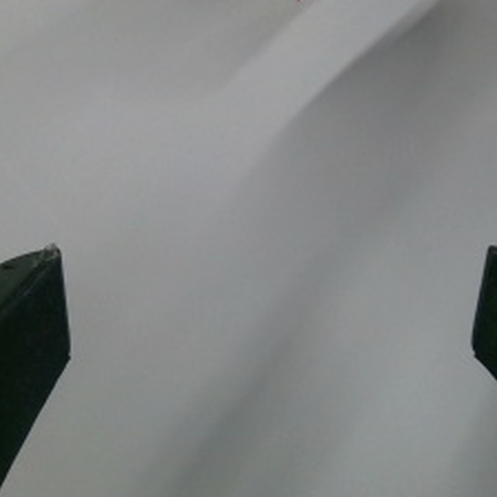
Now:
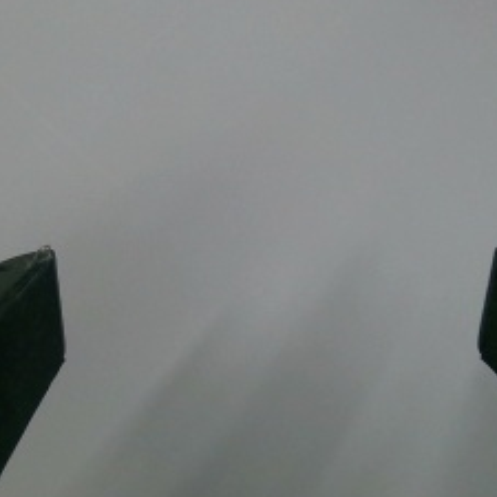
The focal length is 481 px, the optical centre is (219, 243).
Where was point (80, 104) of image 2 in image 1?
[91, 209]
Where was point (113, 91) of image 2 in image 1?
[120, 197]
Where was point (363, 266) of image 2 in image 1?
[342, 367]
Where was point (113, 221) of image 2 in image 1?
[122, 324]
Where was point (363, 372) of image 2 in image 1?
[343, 468]
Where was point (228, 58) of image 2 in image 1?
[222, 166]
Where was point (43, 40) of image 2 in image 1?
[56, 146]
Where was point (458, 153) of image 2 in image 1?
[423, 260]
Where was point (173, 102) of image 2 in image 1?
[173, 209]
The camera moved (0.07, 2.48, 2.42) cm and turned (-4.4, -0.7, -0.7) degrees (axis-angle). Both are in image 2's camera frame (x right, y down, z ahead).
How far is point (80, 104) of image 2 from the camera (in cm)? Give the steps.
Match in image 1: (91, 209)
Lens distortion: small
Corrected for the turn = (91, 209) rotated by (4.4, 0.7, 0.7) degrees = (97, 170)
Disparity in y = 170 - 104 = 66 px
Pixels from centre = 170 - 243 = -73 px
Depth = (focal length · move down - pixels from centre · move ahead) / disparity = (481 · 2.48 - (-73) · 2.42) / 66 = (1192.88 - (-176.66)) / 66 = 1369.54 / 66 = 20.8 cm
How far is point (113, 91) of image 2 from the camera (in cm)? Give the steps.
Match in image 1: (120, 197)
Lens distortion: small
Corrected for the turn = (120, 197) rotated by (4.4, 0.7, 0.7) degrees = (126, 158)
Disparity in y = 158 - 91 = 67 px
Pixels from centre = 158 - 243 = -85 px
Depth = (focal length · move down - pixels from centre · move ahead) / disparity = (481 · 2.48 - (-85) · 2.42) / 67 = (1192.88 - (-205.7)) / 67 = 1398.58 / 67 = 20.9 cm
